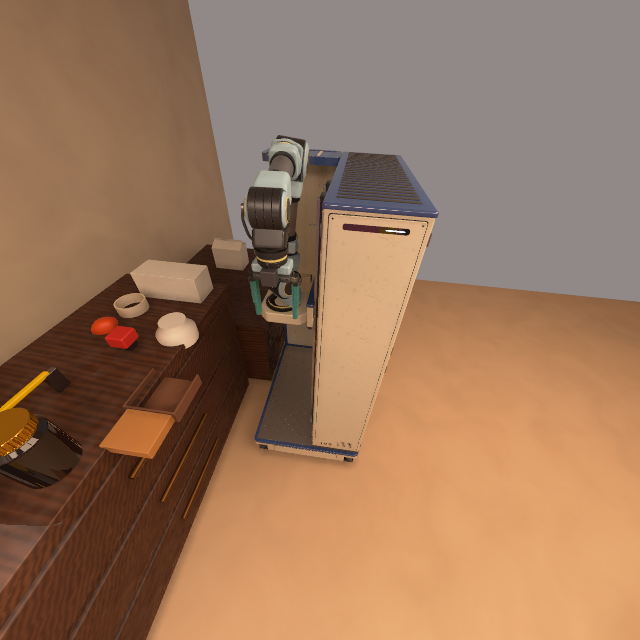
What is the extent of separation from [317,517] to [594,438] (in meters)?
1.892

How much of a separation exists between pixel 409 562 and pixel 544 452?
1.122 m

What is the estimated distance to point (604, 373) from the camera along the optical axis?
6.963 feet

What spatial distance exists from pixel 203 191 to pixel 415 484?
9.153ft

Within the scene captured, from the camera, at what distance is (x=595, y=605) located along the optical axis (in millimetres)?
1123

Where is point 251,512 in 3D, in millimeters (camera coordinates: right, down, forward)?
(-356, 1000, 1325)

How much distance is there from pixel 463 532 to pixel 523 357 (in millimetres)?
1586

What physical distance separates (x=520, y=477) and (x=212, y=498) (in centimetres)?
175.9

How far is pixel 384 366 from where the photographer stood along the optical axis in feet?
2.983

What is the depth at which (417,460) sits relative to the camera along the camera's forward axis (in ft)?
5.082

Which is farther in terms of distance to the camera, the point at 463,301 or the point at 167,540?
the point at 463,301

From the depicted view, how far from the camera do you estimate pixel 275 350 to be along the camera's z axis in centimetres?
193.8

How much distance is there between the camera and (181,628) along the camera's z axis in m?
1.030

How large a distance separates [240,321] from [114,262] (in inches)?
31.87

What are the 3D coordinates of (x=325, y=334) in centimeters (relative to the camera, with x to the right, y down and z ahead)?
(1.8, 4.8, 84.0)

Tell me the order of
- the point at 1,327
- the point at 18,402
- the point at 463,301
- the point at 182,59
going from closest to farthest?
the point at 18,402
the point at 1,327
the point at 182,59
the point at 463,301

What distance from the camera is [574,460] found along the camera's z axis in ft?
5.200

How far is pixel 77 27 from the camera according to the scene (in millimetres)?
1182

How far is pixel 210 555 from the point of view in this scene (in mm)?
1196

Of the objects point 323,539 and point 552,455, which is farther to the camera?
point 552,455

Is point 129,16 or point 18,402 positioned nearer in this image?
point 18,402

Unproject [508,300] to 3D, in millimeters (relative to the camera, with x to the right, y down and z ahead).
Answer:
(2121, -219, 2869)

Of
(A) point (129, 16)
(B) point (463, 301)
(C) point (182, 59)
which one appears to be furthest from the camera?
(B) point (463, 301)
